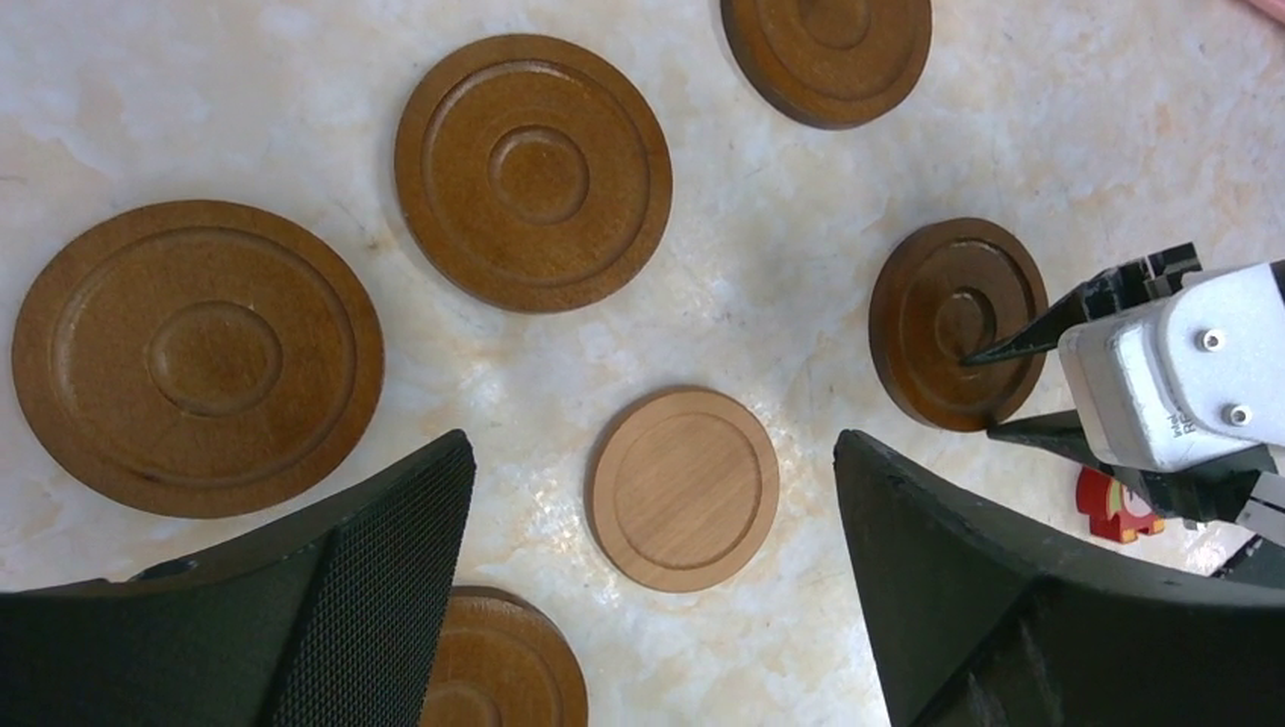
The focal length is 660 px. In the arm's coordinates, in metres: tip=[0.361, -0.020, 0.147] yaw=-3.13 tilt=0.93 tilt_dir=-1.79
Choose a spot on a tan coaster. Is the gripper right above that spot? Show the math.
Tan coaster: pixel (199, 344)
Spot straight below the gripper: (561, 418)
Gap right in the picture ≈ -0.129 m
Gap up in the picture ≈ 0.027 m
Picture right, in the arm's axes = (cos(yaw), sin(yaw)) = (cos(-3.13), sin(-3.13)) = (-1.000, -0.012)
Picture up, in the arm's axes = (-sin(yaw), cos(yaw)) = (0.012, -1.000)
Move = gap right × picture right + gap up × picture up = -0.129 × (-1.000, -0.012) + 0.027 × (0.012, -1.000) = (0.129, -0.025) m
Target = tip + move = (0.361, -0.020) + (0.129, -0.025) = (0.490, -0.045) m
Length of the move = √(0.129² + (-0.025)²) = 0.131 m
Lined up (within 0.02 m)? 0.131 ≥ 0.02, so no
